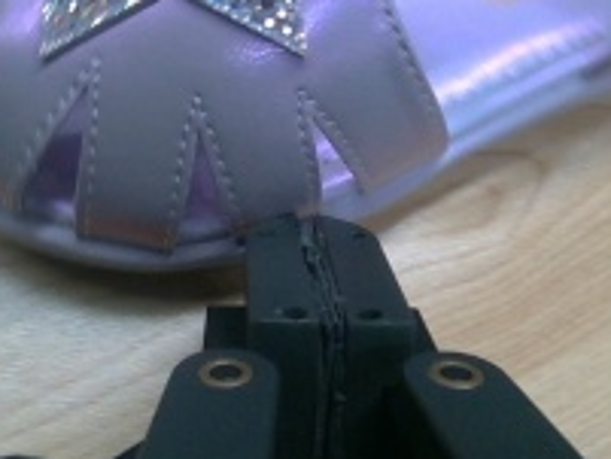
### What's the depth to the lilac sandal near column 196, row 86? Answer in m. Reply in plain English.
From the lens, the lilac sandal near column 196, row 86 is about 0.097 meters away.

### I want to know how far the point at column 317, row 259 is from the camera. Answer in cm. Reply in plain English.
The z-distance from the camera to the point at column 317, row 259 is 9.2 centimeters.

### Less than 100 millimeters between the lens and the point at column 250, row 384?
Yes

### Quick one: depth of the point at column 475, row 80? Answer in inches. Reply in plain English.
The distance between the lens and the point at column 475, row 80 is 4.5 inches.

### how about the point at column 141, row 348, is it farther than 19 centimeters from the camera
No

